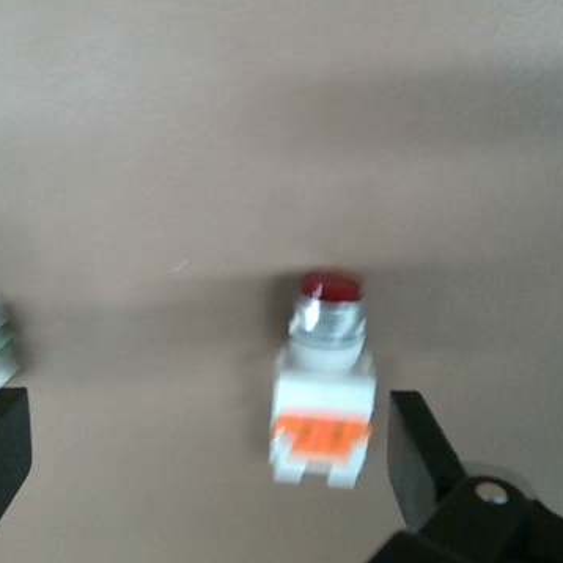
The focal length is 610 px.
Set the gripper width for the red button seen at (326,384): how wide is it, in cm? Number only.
3.8
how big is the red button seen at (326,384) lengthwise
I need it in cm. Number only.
7.7
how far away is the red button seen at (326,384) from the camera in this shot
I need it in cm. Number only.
22.5
